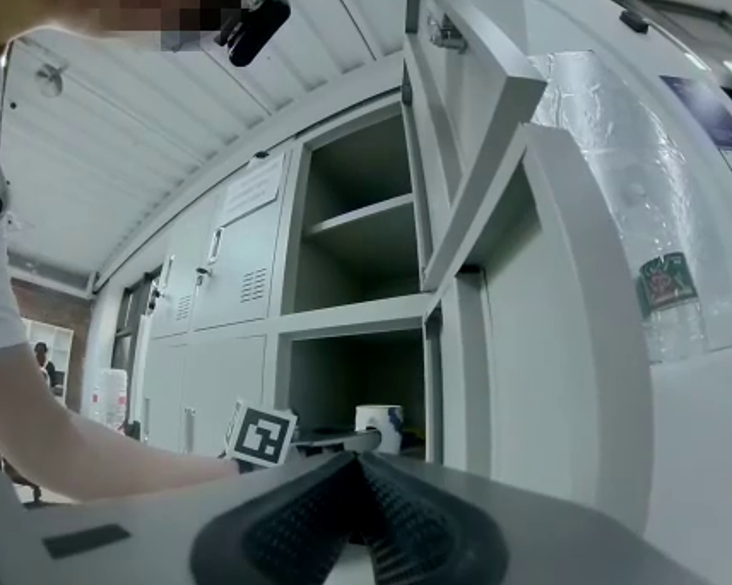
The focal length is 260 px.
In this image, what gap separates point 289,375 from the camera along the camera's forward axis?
1.341 feet

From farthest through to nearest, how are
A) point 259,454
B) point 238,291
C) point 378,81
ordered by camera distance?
point 378,81
point 238,291
point 259,454

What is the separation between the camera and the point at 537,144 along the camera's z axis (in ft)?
0.237

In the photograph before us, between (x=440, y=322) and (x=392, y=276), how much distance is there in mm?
431

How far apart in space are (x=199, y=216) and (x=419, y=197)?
690 millimetres

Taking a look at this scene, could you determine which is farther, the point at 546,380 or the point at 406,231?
the point at 406,231

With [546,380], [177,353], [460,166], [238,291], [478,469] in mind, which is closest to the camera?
[546,380]

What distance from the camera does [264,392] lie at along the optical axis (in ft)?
1.260

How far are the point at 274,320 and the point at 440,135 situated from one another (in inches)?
14.10

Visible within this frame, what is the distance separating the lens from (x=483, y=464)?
132mm

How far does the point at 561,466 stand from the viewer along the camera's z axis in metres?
0.069

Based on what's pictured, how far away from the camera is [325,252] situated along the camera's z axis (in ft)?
1.898

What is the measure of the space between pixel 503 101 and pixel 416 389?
0.661 metres

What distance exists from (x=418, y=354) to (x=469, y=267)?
0.552 metres

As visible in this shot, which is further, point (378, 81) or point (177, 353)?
point (378, 81)

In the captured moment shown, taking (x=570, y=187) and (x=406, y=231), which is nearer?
(x=570, y=187)

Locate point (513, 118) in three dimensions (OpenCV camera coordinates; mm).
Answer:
(71, -86, 105)

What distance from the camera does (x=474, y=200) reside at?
0.163 metres

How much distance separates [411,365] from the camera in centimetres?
68.3

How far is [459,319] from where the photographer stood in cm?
16.8

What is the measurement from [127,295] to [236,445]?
4.156 m

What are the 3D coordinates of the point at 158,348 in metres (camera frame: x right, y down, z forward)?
(-0.597, 0.148, 0.610)

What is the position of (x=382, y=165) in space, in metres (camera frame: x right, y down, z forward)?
(0.040, -0.318, 0.616)
